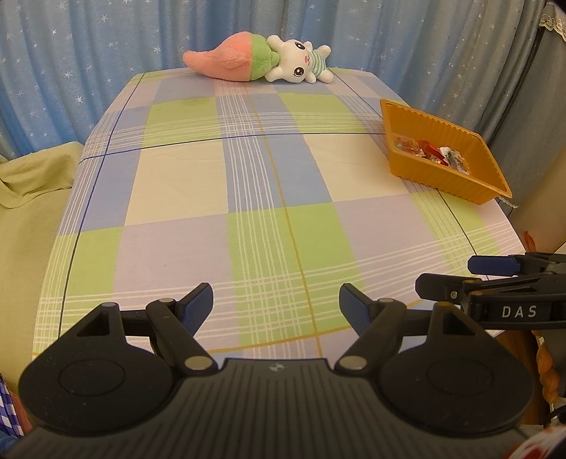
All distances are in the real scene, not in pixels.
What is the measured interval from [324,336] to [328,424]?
0.235 m

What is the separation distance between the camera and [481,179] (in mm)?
433

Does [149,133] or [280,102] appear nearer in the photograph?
[149,133]

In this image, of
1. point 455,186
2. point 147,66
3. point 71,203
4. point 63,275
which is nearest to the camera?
point 63,275

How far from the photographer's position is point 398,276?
12.14 inches

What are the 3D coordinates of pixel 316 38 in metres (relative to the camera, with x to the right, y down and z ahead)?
(0.140, -0.656, 0.760)

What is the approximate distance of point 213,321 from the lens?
26.0 cm

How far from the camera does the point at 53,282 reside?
9.98 inches

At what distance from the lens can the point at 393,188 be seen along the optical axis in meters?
0.410

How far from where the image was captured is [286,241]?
32.9cm

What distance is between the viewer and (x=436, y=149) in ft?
1.481

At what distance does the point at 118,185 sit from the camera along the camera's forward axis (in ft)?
1.198

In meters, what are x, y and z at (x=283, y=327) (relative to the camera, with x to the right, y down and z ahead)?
(0.008, 0.108, 0.263)

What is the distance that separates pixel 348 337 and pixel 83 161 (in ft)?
1.716

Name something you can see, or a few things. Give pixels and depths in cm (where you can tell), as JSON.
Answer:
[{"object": "checked tablecloth", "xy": [269, 177], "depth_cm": 39.9}, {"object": "pale green cloth", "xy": [32, 198]}, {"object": "orange plastic tray", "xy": [417, 127], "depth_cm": 49.9}]

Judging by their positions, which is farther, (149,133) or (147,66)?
(147,66)

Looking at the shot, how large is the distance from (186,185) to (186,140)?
0.389 ft

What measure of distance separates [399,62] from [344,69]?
0.339 m
